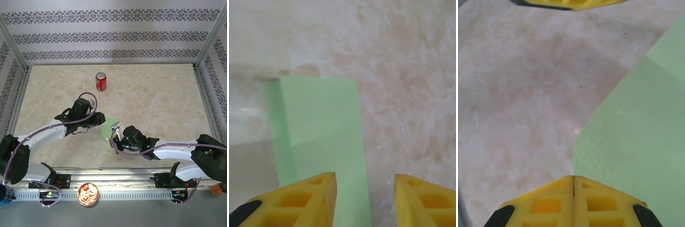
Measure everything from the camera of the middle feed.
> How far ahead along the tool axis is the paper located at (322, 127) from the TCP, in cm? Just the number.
10
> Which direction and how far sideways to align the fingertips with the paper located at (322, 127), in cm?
left by 4
